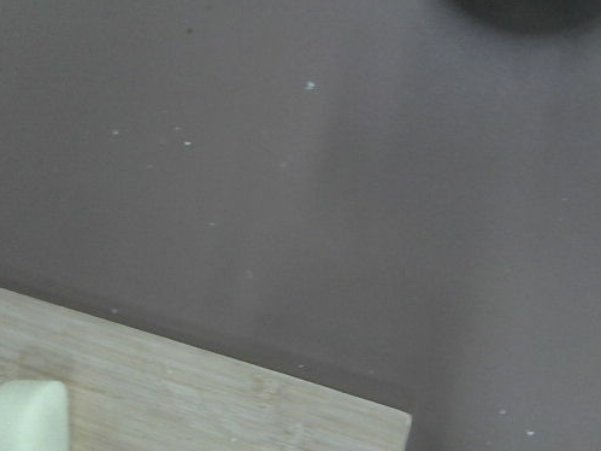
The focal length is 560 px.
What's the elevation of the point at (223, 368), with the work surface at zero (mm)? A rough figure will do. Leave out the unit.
17
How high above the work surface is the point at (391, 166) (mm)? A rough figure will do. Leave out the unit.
0
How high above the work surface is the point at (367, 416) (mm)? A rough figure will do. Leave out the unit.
15
